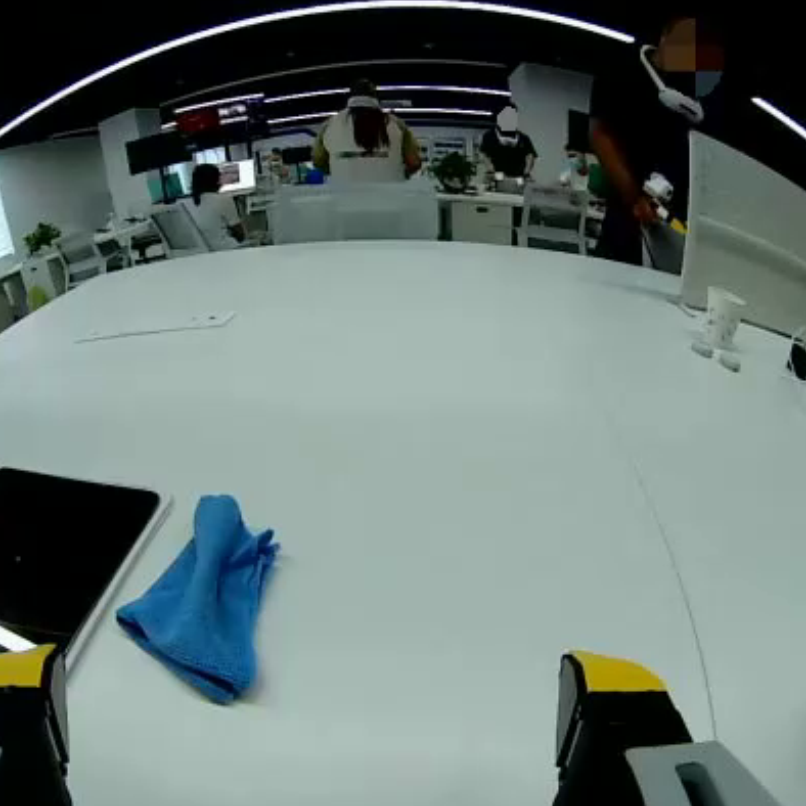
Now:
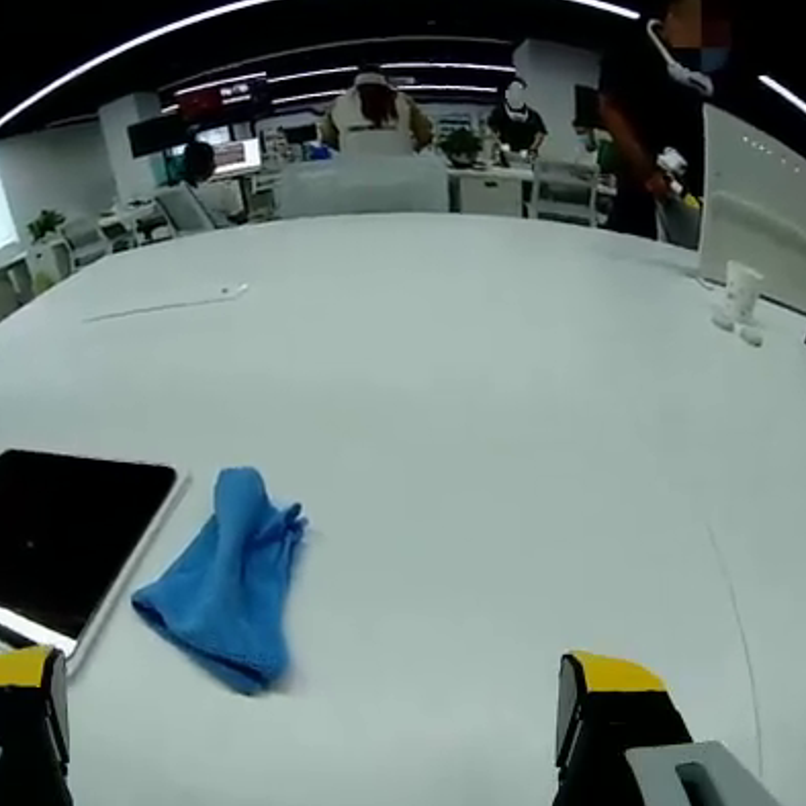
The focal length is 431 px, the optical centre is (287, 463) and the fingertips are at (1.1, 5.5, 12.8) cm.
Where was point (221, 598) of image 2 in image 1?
[199, 615]
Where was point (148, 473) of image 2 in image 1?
[133, 496]
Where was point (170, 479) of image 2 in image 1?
[154, 503]
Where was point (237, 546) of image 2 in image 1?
[213, 567]
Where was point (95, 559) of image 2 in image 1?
[82, 575]
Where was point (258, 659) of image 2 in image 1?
[231, 672]
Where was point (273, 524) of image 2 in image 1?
[246, 548]
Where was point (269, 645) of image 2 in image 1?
[240, 659]
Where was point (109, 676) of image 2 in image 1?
[95, 686]
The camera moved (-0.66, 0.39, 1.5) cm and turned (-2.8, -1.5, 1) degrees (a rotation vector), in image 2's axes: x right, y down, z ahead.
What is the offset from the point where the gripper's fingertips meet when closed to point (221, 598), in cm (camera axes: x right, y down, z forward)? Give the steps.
Match in image 1: (199, 615)
Lens distortion: small
Without the rotation = (199, 615) rotated by (2.8, 1.5, -1) degrees = (214, 592)
Disparity in x = 214 - 221 = -7 px, too small to triangulate
Depth by eye ≈ 18.8 cm
Right of the camera ≈ -3.0 cm
Down from the camera ≈ 6.1 cm
Offset = (right, down, depth) - fingertips = (-3.0, 6.1, 18.8) - (1.1, 5.5, 12.8) = (-4.1, 0.6, 6.0) cm
Between the fingers? no
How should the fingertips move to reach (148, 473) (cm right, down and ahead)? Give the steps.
Match in image 1: (133, 496)
Lens distortion: small
Without the rotation = (133, 496) rotated by (2.8, 1.5, -1) degrees = (146, 477)
Disparity in y = 477 - 473 = 4 px, too small to triangulate
Depth by eye ≈ 28.7 cm
Right of the camera ≈ -9.6 cm
Down from the camera ≈ 0.7 cm
Offset = (right, down, depth) - fingertips = (-9.6, 0.7, 28.7) - (1.1, 5.5, 12.8) = (-10.7, -4.8, 15.9) cm
Between the fingers? no
